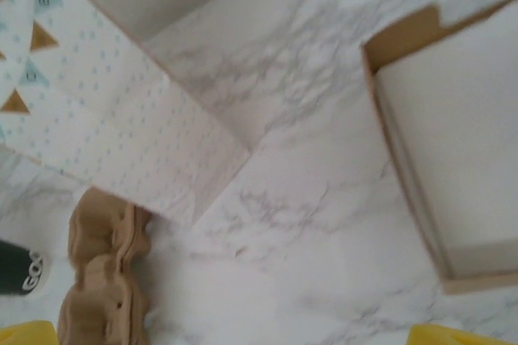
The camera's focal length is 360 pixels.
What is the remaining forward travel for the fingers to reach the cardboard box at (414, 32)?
approx. 25.7 centimetres
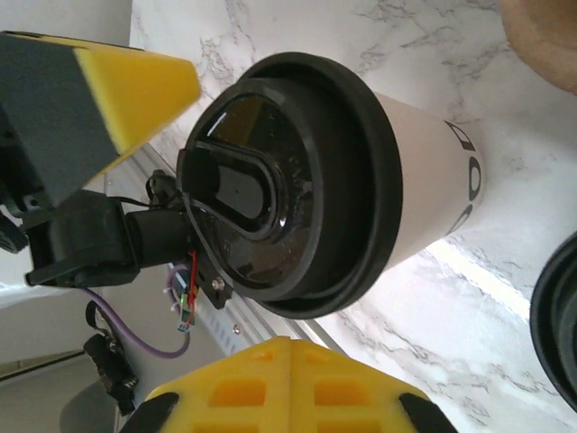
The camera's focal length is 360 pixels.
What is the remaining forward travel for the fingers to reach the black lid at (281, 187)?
approx. 2.8 centimetres
